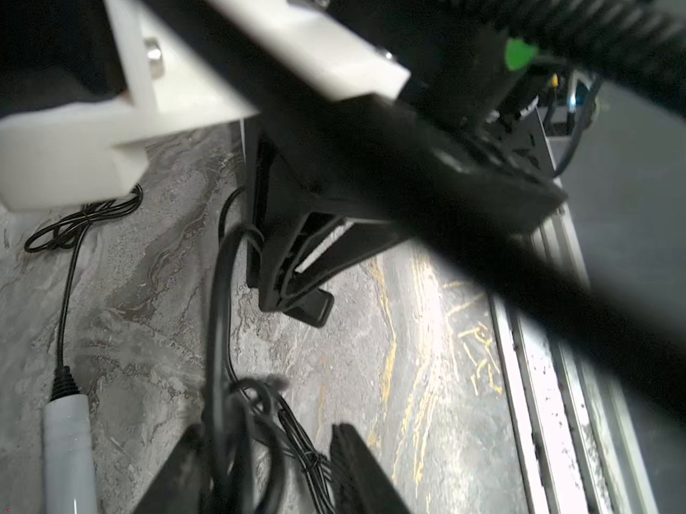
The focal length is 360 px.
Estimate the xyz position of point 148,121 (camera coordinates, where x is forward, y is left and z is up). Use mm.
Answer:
(66, 40, 26)

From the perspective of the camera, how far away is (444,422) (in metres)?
0.32

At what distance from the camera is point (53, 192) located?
0.07 m

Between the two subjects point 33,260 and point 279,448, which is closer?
point 279,448

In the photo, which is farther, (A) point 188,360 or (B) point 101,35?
(A) point 188,360

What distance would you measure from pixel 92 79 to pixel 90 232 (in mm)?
350

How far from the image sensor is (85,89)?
57 mm

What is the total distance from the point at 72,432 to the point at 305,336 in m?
0.20

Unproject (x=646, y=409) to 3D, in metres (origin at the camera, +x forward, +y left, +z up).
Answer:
(0.344, -0.236, -0.114)

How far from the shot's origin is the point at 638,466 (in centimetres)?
33.1

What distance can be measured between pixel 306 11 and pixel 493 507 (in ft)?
1.15

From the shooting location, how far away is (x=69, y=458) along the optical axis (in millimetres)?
248

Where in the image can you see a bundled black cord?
(233,470)

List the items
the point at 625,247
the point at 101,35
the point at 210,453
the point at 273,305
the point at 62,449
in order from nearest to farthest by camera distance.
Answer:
the point at 101,35
the point at 210,453
the point at 273,305
the point at 62,449
the point at 625,247

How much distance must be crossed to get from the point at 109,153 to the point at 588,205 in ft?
1.43

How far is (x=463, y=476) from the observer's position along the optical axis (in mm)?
315

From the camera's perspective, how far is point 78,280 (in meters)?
0.32

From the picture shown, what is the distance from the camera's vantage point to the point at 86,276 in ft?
1.04
